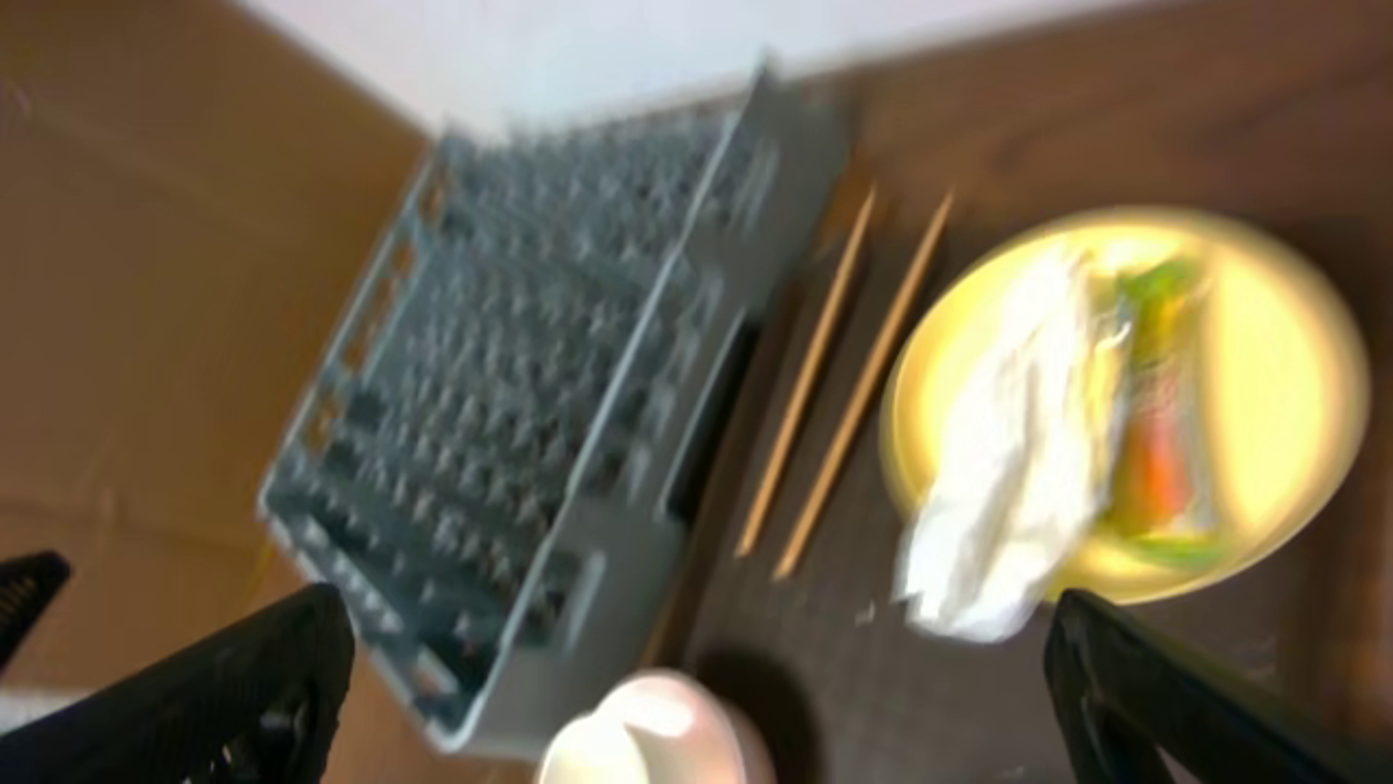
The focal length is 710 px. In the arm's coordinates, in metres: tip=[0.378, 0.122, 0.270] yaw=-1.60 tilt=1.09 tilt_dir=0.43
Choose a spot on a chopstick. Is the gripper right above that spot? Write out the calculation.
Chopstick: at (910, 284)
Going straight down, the gripper lands at: (1136, 727)
Error right in the picture: about -0.058 m
Error up in the picture: about 0.236 m
Picture right, in the arm's axes = (cos(yaw), sin(yaw)) = (cos(-1.60), sin(-1.60)) = (-0.029, -1.000)
Picture up, in the arm's axes = (-sin(yaw), cos(yaw)) = (1.000, -0.029)
Move = error right * picture right + error up * picture up = -0.058 * (-0.029, -1.000) + 0.236 * (1.000, -0.029) = (0.238, 0.051) m
Goal = tip + move = (0.378, 0.122) + (0.238, 0.051) = (0.616, 0.173) m
Length of the move = sqrt(0.238^2 + 0.051^2) = 0.243 m
Lined up (within 0.02 m)? 0.243 >= 0.02, so no
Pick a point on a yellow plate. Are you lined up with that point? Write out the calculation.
Yellow plate: at (1285, 362)
Going straight down, the gripper lands at: (1136, 727)
Error right in the picture: about 0.088 m
Error up in the picture: about 0.131 m
Picture right, in the arm's axes = (cos(yaw), sin(yaw)) = (cos(-1.60), sin(-1.60)) = (-0.029, -1.000)
Picture up, in the arm's axes = (-sin(yaw), cos(yaw)) = (1.000, -0.029)
Move = error right * picture right + error up * picture up = 0.088 * (-0.029, -1.000) + 0.131 * (1.000, -0.029) = (0.128, -0.092) m
Goal = tip + move = (0.378, 0.122) + (0.128, -0.092) = (0.506, 0.030) m
Length of the move = sqrt(0.128^2 + (-0.092)^2) = 0.158 m
Lined up (within 0.02 m)? 0.158 >= 0.02, so no
